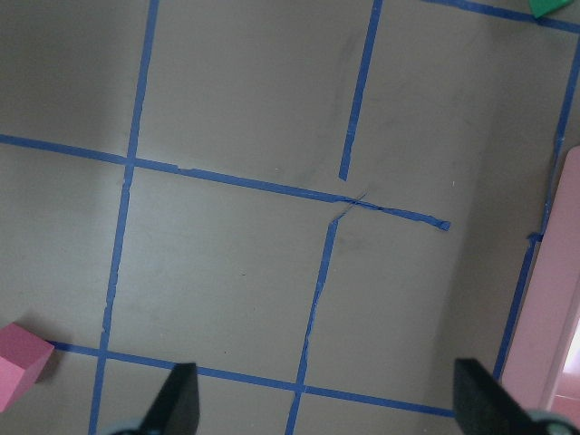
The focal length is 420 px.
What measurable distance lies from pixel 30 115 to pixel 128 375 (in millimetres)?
325

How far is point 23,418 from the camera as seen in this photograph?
1.692 feet

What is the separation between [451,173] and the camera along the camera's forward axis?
48.8 cm

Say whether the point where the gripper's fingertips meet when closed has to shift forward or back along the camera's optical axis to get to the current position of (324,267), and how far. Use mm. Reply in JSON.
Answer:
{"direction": "forward", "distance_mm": 338}

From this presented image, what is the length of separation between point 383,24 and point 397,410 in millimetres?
457

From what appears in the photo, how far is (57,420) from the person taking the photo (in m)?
0.517

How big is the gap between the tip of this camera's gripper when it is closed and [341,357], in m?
0.371

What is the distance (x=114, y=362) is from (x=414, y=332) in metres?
0.365

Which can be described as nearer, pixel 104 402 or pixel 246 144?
pixel 246 144

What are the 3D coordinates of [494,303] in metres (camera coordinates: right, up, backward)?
(0.245, -0.101, -0.506)

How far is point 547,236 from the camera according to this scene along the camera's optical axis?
1.608 ft

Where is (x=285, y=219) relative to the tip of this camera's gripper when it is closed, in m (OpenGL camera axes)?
(-0.019, 0.057, -0.331)

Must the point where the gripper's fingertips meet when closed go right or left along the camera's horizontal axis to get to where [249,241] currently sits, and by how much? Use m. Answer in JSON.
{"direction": "left", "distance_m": 0.061}

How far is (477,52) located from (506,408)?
0.458 m

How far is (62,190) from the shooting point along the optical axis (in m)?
0.485

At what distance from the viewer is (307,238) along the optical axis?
1.622 ft

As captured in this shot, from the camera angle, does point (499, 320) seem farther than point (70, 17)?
Yes

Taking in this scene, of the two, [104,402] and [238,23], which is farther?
[104,402]

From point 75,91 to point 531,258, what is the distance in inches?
22.18

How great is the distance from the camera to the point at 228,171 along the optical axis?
48.4 centimetres

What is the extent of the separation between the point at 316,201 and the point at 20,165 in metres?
0.343

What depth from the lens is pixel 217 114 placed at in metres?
0.477

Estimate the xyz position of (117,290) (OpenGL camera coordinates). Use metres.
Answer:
(-0.206, -0.085, -0.499)

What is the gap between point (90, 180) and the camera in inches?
19.04

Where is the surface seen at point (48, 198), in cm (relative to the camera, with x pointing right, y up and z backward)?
(-28.1, 2.3, -48.5)
